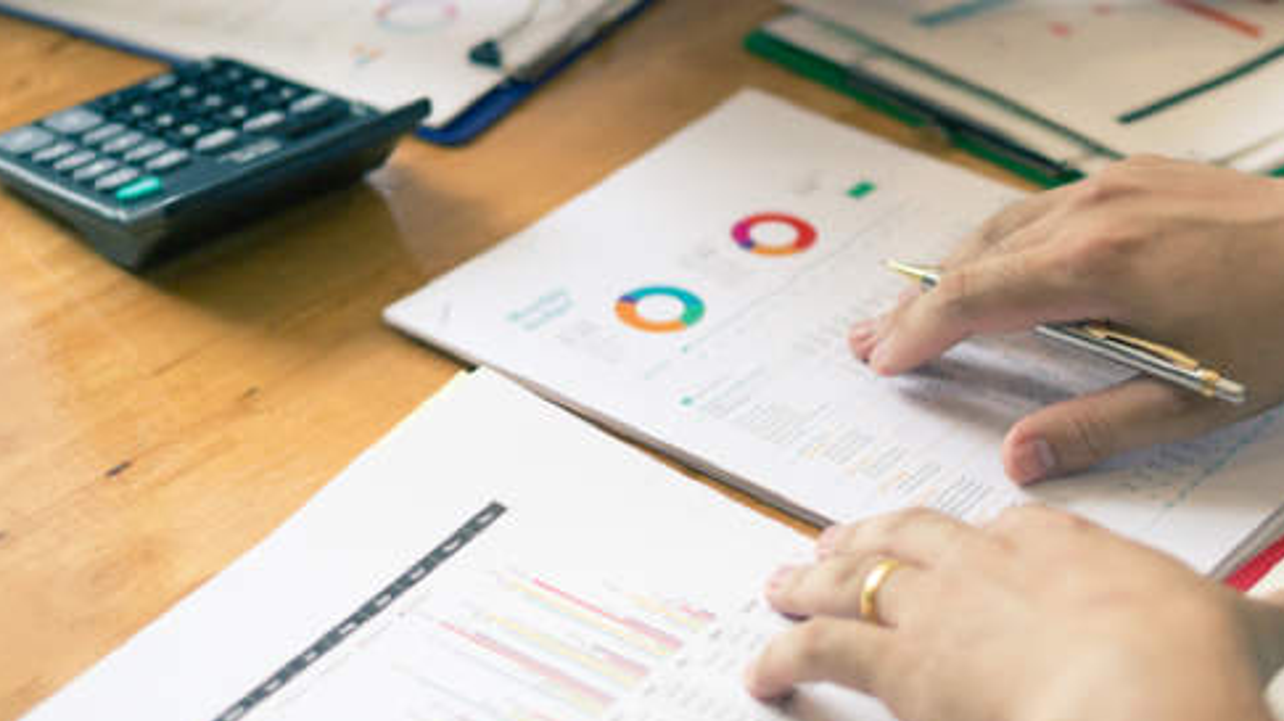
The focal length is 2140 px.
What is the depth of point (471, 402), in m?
0.64
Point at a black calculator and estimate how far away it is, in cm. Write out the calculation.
Location: (188, 154)
Edges: (3, 180), (426, 112)
Span in pixels = √((426 − 3)² + (180 − 112)²) = 428 px
Real span ≈ 14.2 cm
Distance = focal length × real span / span in pixels = 2140 × 14.2 / 428 = 71.0 cm
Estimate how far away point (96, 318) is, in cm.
68.9
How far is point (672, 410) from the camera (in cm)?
63.5
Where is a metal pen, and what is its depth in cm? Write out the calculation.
Location: (1116, 347)
Edges: (886, 262), (1243, 394)
Span in pixels = √((1243 − 886)² + (394 − 262)²) = 381 px
Real span ≈ 10.8 cm
Distance = focal length × real span / span in pixels = 2140 × 10.8 / 381 = 60.7 cm
